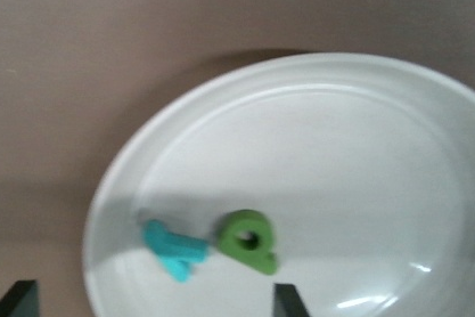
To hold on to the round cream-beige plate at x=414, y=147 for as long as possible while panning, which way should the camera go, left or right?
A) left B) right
B
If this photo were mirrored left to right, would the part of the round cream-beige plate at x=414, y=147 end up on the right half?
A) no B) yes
A
